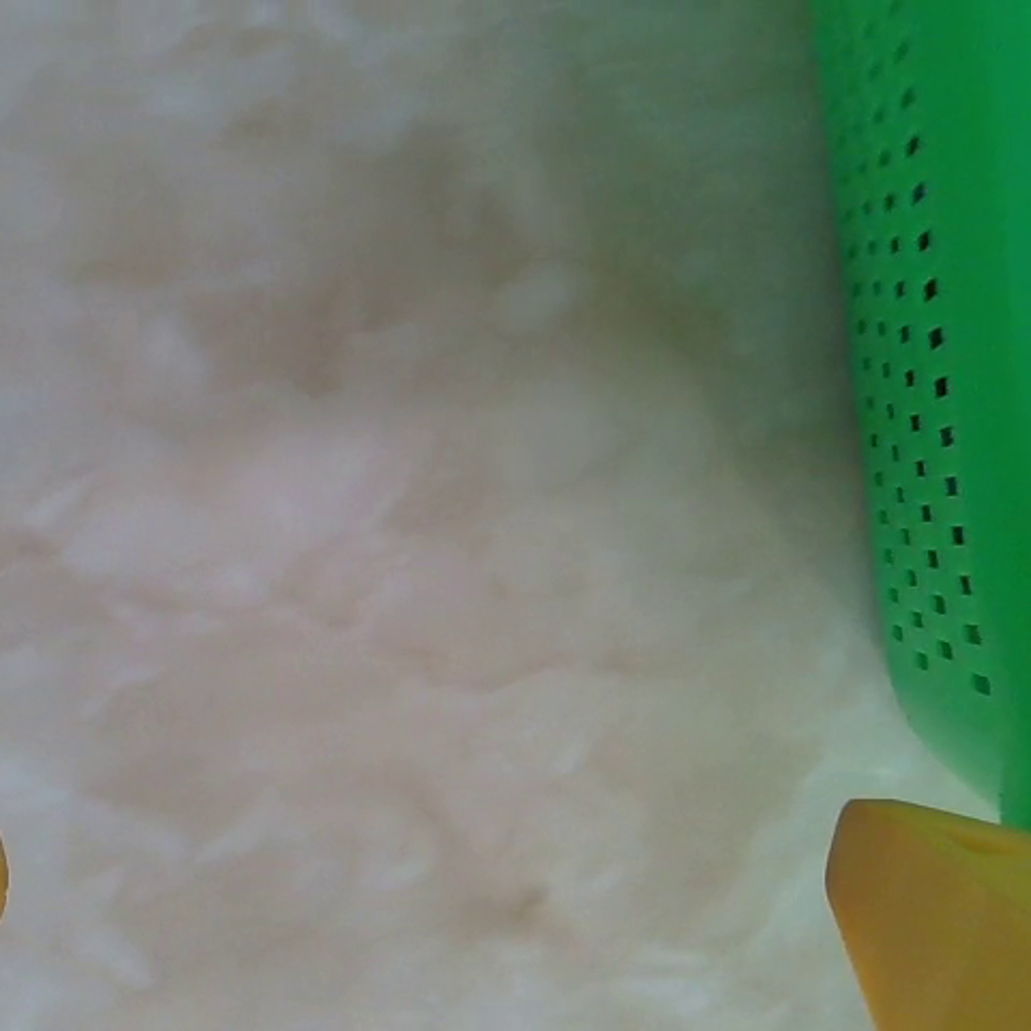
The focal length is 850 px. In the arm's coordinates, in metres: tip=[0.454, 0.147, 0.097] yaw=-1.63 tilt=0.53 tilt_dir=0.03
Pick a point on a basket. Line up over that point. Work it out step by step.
Basket: pixel (1017, 516)
Where the gripper would land: (437, 724)
Gap right in the image ≈ 0.078 m
Gap up in the image ≈ 0.037 m
Image right, in the arm's axes = (cos(yaw), sin(yaw)) = (cos(-1.63), sin(-1.63)) = (-0.059, -0.998)
Image up, in the arm's axes = (-sin(yaw), cos(yaw)) = (0.998, -0.059)
Move = gap right * image right + gap up * image up = 0.078 * (-0.059, -0.998) + 0.037 * (0.998, -0.059) = (0.032, -0.080) m
New position = tip + move = (0.454, 0.147) + (0.032, -0.080) = (0.486, 0.067) m
Length of the move = sqrt(0.032^2 + (-0.080)^2) = 0.086 m
Already lined up (within 0.02 m)? 0.086 >= 0.02, so no
